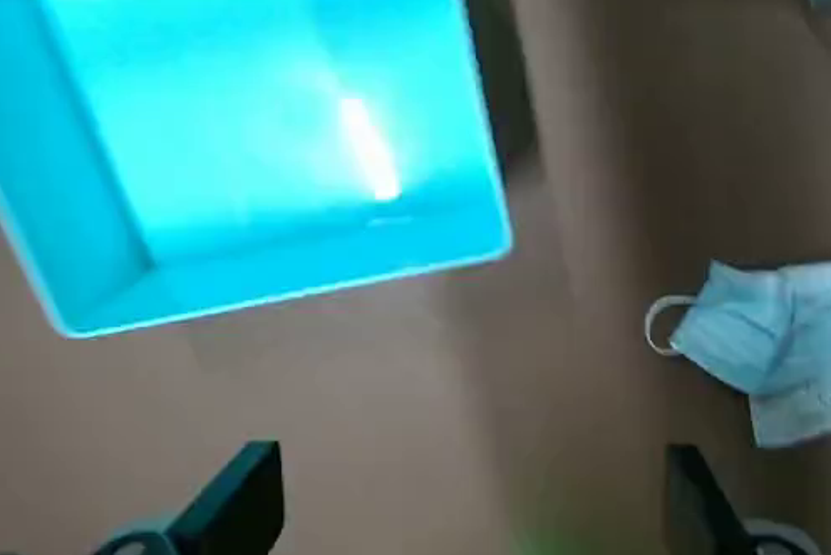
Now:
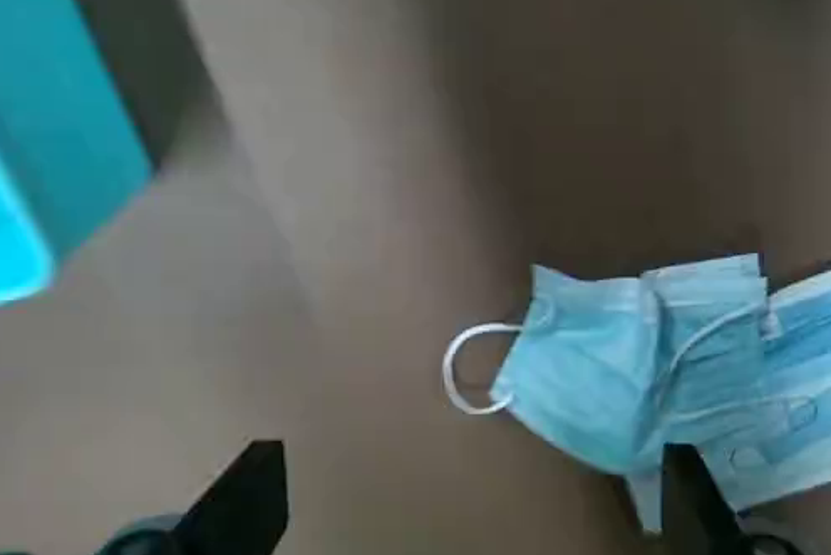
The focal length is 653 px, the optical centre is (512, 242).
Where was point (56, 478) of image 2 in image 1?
[388, 381]
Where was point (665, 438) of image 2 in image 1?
[783, 374]
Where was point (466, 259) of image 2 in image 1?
[669, 254]
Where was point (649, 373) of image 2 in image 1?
[784, 330]
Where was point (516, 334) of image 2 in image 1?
[690, 305]
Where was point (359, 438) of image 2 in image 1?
[583, 367]
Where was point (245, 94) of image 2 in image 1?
[558, 150]
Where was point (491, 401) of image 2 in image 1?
[671, 346]
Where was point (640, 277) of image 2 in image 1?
[777, 271]
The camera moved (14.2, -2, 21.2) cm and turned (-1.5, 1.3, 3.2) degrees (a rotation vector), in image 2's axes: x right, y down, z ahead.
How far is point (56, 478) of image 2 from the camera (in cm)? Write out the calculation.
In image 1: (388, 381)
Lens distortion: small
Corrected for the turn = (388, 381) rotated by (1.5, -1.3, -3.2) degrees = (381, 371)
Disparity in x = 381 - 56 = 325 px
Pixels from centre = 381 - 512 = -131 px
Depth = (focal length · move right - pixels from centre · move ahead) / disparity = (653 · 14.2 - (-131) · 21.2) / 325 = (9272.6 - (-2777.2)) / 325 = 12049.8 / 325 = 37.1 cm
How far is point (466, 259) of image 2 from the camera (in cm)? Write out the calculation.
In image 1: (669, 254)
Lens distortion: small
Corrected for the turn = (669, 254) rotated by (1.5, -1.3, -3.2) degrees = (653, 229)
Disparity in x = 653 - 466 = 187 px
Pixels from centre = 653 - 512 = 141 px
Depth = (focal length · move right - pixels from centre · move ahead) / disparity = (653 · 14.2 - 141 · 21.2) / 187 = (9272.6 - 2989.2) / 187 = 6283.4 / 187 = 33.6 cm
